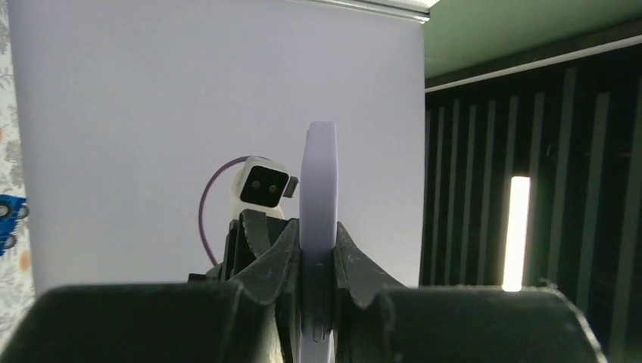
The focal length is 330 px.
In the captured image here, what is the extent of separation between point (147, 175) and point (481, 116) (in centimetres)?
214.8

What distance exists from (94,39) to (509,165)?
215.1 centimetres

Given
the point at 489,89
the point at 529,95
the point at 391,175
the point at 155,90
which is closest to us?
the point at 155,90

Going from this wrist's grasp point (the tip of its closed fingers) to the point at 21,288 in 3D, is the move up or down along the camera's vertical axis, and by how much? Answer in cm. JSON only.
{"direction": "down", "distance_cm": 17.0}

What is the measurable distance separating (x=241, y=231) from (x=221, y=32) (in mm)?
621

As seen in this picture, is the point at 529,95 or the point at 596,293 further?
the point at 529,95

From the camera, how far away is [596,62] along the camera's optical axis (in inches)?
62.29

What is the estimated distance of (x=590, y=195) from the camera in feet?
5.242

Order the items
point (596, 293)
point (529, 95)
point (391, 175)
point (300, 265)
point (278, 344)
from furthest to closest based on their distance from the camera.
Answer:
point (529, 95) → point (596, 293) → point (391, 175) → point (300, 265) → point (278, 344)

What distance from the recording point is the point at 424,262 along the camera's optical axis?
9.226 ft

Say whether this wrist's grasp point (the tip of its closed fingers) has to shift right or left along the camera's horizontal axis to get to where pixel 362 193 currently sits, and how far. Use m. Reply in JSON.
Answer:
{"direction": "right", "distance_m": 0.112}

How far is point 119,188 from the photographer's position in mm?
695

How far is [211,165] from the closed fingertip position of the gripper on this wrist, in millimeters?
666

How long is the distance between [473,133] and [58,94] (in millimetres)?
2288

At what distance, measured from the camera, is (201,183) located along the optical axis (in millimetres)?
756

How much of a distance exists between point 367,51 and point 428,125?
2002 millimetres

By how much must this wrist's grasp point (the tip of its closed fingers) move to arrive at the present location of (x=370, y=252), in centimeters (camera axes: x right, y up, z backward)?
(13.9, -17.3, -78.1)

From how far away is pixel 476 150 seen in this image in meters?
2.255

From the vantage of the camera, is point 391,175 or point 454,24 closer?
point 391,175

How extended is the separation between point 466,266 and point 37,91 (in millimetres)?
2512

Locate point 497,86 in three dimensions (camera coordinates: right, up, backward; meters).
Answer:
(1.131, 0.635, -2.084)

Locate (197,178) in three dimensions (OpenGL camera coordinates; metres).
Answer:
(-0.290, 0.016, -0.752)

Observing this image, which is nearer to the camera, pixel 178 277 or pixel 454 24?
pixel 178 277

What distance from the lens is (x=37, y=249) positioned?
644 mm

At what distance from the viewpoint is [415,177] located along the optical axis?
0.955 meters

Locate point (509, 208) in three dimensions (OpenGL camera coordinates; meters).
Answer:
(1.163, -0.145, -2.007)

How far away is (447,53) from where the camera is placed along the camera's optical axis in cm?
182.7
